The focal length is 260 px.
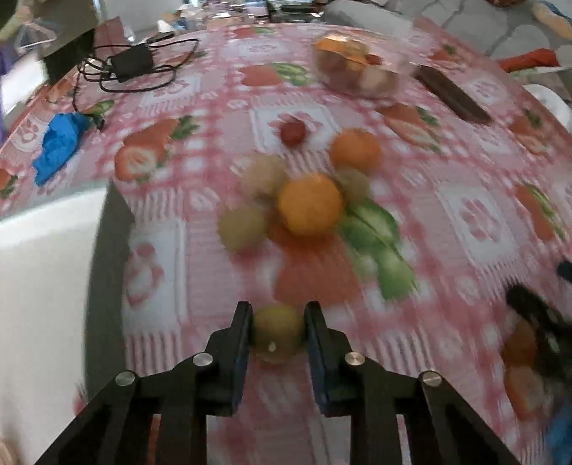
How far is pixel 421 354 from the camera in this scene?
0.375ft

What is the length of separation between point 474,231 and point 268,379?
17.4 cm

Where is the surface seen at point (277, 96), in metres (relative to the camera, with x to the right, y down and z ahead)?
(-0.007, -0.141, 0.243)

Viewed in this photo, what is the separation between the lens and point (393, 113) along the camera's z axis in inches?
9.32

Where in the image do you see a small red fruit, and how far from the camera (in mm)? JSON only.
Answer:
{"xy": [292, 132], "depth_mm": 183}

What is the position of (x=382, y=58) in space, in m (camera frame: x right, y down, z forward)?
(0.126, -0.225, 0.264)

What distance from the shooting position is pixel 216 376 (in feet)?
0.213

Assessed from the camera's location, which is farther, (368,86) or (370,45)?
(370,45)

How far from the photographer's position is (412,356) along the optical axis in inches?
4.48

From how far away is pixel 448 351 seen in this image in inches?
4.49

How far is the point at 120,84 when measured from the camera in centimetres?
29.7

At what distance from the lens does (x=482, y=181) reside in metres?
0.191

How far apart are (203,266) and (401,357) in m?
0.119

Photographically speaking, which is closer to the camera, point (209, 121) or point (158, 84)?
point (209, 121)

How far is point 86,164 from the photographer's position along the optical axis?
0.630 ft

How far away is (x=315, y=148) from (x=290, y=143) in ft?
0.072

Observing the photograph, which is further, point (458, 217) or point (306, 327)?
point (458, 217)

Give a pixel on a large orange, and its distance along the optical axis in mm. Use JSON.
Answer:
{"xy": [309, 206], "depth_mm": 131}

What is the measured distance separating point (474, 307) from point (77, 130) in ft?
1.286
